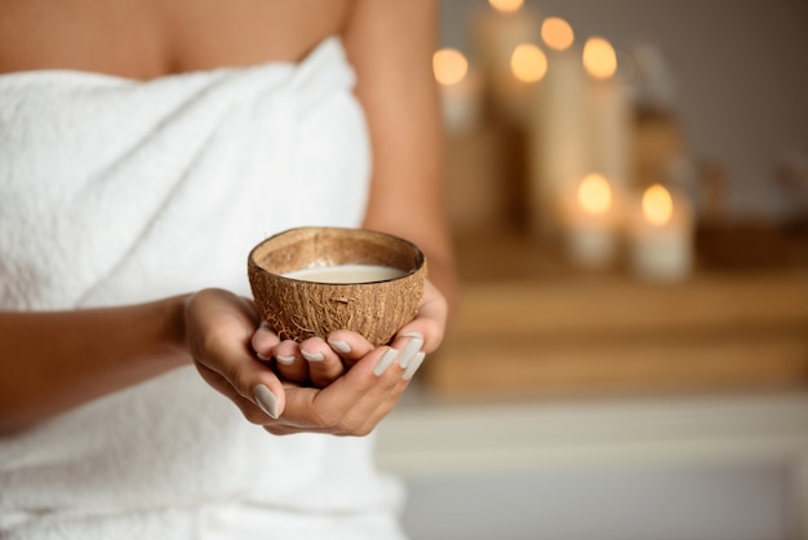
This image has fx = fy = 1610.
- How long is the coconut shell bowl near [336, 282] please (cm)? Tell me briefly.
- The object referred to as the coconut shell bowl near [336, 282] is roughly 11.2 centimeters long.
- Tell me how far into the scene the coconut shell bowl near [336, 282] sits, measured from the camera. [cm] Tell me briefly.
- The distance from the camera to the coconut shell bowl near [336, 282] is 110.1 centimeters.
